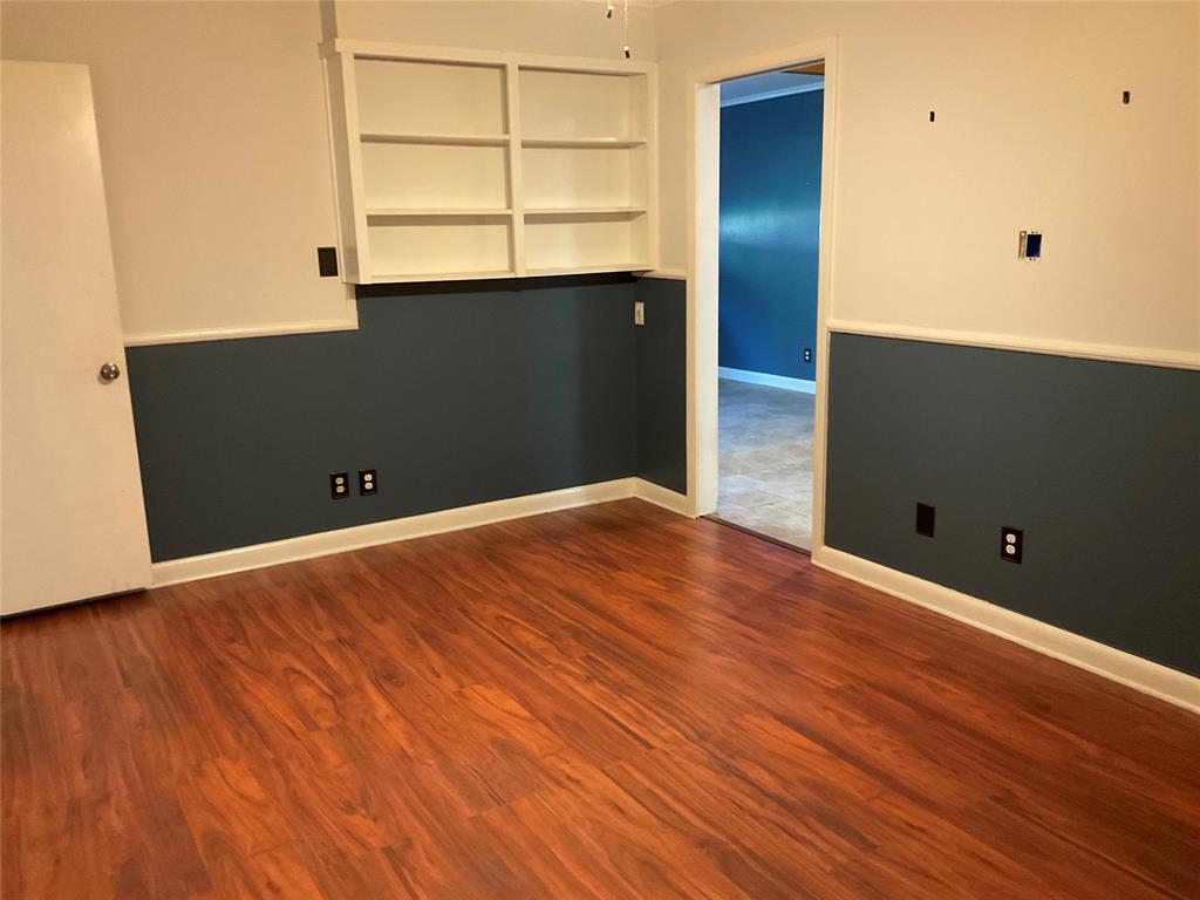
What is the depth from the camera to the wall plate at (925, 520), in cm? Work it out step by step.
Edge pixels: (926, 503), (925, 537)
Physical span across the view ≈ 12.5 cm
Apparent span = sqrt((926 - 925)^2 + (537 - 503)^2) = 34 px
Focal length ≈ 1000 px
Depth = focal length * physical span / apparent span = 1000 * 12.5 / 34 = 367.6 cm
